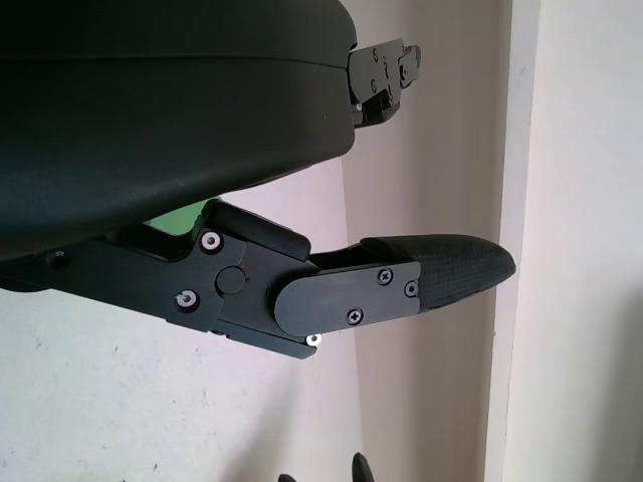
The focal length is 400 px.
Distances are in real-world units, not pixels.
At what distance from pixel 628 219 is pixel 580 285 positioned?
0.091m

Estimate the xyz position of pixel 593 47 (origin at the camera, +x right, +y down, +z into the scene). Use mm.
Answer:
(271, -189, 389)

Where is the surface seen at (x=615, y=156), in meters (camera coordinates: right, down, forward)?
(0.311, -0.086, 0.412)

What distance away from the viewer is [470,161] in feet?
1.551

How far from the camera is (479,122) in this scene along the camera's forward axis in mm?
456

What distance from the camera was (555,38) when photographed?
0.394 metres

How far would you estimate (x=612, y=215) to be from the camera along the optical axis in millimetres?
431

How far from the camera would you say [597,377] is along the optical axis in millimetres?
502

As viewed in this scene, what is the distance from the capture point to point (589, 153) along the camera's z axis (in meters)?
0.418

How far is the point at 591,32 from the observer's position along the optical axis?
1.264ft

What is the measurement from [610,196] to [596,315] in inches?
5.88

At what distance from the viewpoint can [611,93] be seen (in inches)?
15.62

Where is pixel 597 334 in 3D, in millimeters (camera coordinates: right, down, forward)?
(341, 120, 482)

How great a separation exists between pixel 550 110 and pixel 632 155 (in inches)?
3.75

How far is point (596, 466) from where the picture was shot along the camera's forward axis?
1.818 ft

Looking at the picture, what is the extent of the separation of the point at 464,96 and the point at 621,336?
1.139 feet
